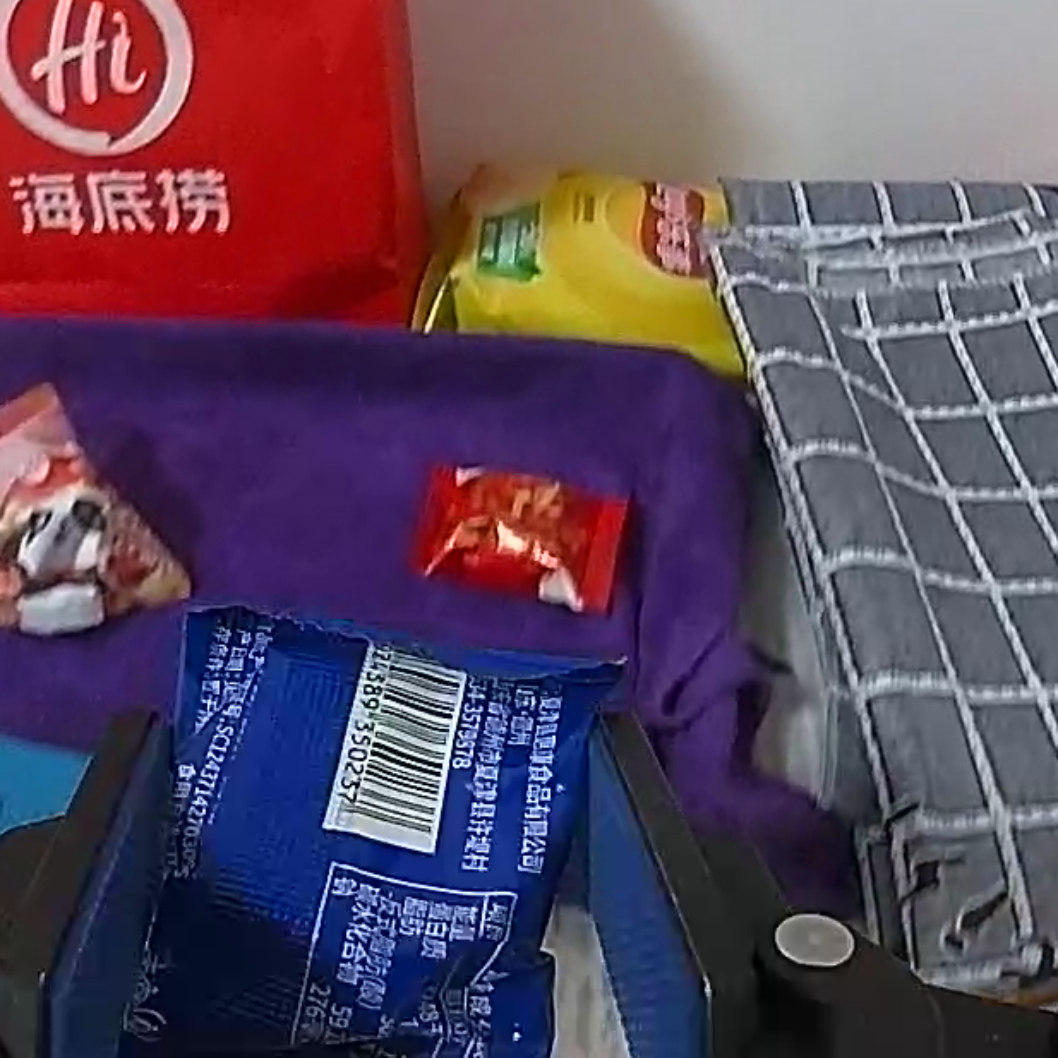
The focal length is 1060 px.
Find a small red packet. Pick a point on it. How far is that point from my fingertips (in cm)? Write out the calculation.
Where the fingertips would meet: pixel (384, 760), depth ~ 12.9 cm
Small red packet: pixel (516, 537), depth ~ 34.6 cm
Forward = object depth - fingertip depth = 34.6 - 12.9 = 21.7 cm
Right of the fingertips ~ 4.6 cm
Down from the fingertips ~ -1.4 cm
Total distance = sqrt(forward**2 + right**2 + down**2) = sqrt(21.7**2 + 4.6**2 + (-1.4)**2) = 22.2 cm
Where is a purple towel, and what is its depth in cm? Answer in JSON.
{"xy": [285, 486], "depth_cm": 40.0}
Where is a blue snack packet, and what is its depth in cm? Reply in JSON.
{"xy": [371, 846], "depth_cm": 10.3}
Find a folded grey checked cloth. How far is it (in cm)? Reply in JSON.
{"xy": [1039, 537], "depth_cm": 32.2}
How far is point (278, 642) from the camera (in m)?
0.116
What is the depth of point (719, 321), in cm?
41.5
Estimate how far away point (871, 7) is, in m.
0.425
